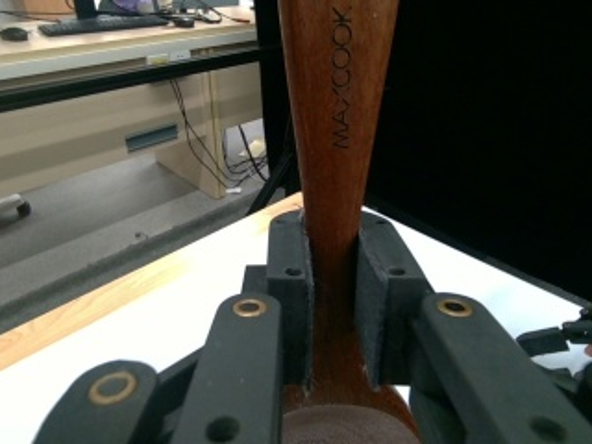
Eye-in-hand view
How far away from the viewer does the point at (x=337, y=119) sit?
~0.079 m
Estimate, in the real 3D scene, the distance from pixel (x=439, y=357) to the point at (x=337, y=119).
~0.047 m
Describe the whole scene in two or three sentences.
A dark gripper clasps the wooden handle of a utensil marked MAXCOOK above a white surface with a light wood edge. Behind it on the left is a desk with a keyboard and mouse, with cables hanging below. A large black area fills the right of the background.
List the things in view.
Gripper, wooden utensil, white surface, desk, keyboard, mouse, cables
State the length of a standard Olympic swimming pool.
50 metres
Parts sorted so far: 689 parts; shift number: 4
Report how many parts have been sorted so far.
689 parts
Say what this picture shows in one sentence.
A dark gripper holds a reddish-brown wooden utensil upright over a white surface, with a desk in the background.
